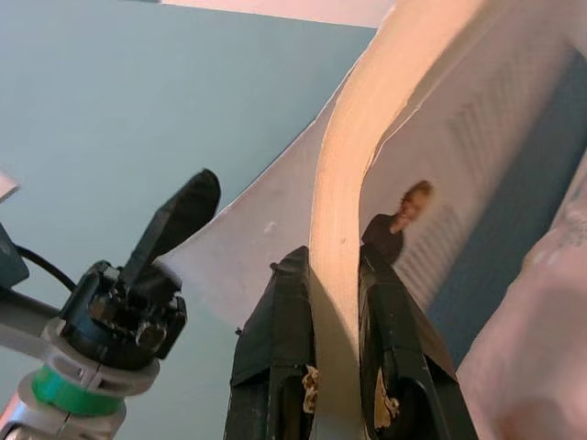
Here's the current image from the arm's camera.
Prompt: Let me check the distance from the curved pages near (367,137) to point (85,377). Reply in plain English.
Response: Point (85,377) lies at a distance from the curved pages near (367,137) of about 20.6 cm.

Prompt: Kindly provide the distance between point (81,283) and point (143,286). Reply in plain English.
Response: From point (81,283) to point (143,286) it is 4.1 cm.

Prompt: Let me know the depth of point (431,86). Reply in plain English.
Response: Measured from the camera, point (431,86) is 9.7 cm away.

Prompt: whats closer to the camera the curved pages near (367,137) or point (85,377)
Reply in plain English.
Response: Of the curved pages near (367,137) and point (85,377), nearest the camera position is the curved pages near (367,137).

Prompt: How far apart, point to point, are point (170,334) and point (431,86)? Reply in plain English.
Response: The direct distance between point (170,334) and point (431,86) works out to 19.7 cm.

